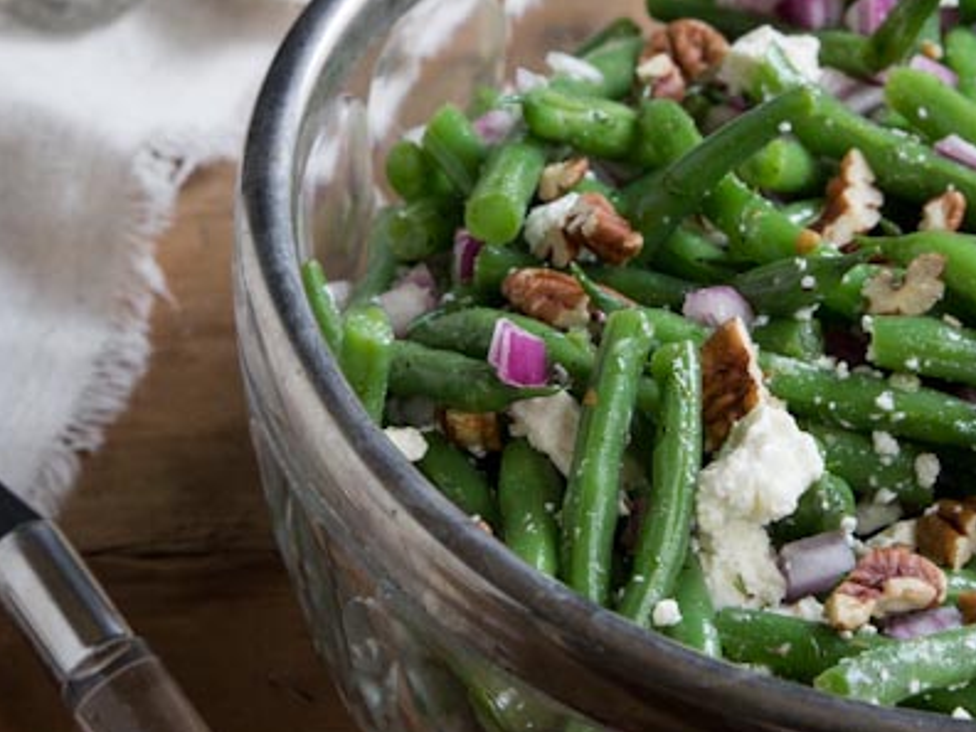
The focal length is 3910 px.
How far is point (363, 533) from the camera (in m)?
0.55
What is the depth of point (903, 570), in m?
0.56
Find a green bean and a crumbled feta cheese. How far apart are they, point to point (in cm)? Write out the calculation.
Green bean: pixel (602, 457), depth ≈ 56.7 cm
Crumbled feta cheese: pixel (752, 501), depth ≈ 56.3 cm
Difference in the image plane ≈ 2.2 cm
Depth difference = 56.7 − 56.3 = 0.4 cm
Total distance = √(difference in the image plane² + depth difference²) = √(2.2² + 0.4²) = 2.2 cm
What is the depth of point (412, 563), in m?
0.54
